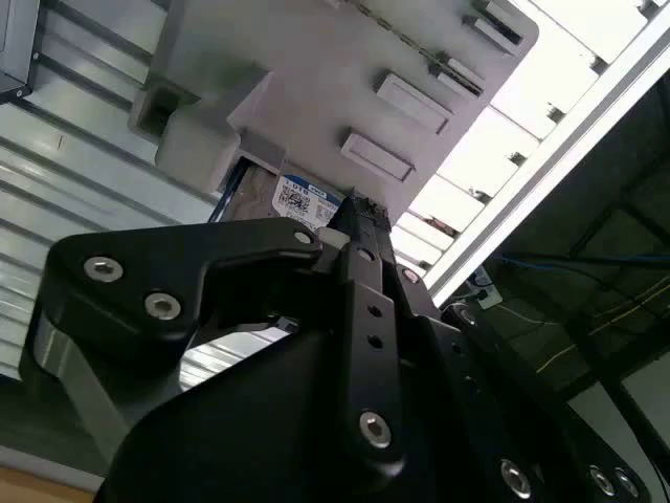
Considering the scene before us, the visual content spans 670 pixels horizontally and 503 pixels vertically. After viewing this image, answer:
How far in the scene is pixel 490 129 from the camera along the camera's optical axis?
312 millimetres

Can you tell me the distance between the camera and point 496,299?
1.394m

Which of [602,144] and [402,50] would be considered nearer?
[402,50]

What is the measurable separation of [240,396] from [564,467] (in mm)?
66

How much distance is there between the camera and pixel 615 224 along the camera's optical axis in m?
1.214

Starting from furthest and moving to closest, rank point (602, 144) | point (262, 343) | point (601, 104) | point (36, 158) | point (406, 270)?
point (602, 144), point (262, 343), point (36, 158), point (601, 104), point (406, 270)

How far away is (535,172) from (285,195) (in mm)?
203

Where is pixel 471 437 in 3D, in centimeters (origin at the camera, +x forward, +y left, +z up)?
(7.0, -2.3, -3.2)

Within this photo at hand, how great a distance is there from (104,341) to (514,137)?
0.321 meters

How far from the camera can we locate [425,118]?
0.963 feet

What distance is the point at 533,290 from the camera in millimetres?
1369

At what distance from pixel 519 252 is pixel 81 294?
137.1 cm

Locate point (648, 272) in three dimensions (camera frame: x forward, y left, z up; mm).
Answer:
(1295, -995, -74)

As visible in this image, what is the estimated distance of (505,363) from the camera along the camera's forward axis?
103 millimetres

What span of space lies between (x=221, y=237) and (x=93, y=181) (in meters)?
0.306

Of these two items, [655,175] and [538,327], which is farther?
[538,327]

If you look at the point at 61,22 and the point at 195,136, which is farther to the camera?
the point at 61,22

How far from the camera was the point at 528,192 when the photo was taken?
0.341 m

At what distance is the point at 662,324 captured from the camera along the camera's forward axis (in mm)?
1389

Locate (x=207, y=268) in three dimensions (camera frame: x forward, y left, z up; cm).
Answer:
(8.5, 2.5, -0.4)

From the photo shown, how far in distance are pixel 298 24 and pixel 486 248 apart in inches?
9.35

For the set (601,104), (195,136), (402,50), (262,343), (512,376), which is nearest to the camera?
(512,376)

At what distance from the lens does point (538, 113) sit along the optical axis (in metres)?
0.306
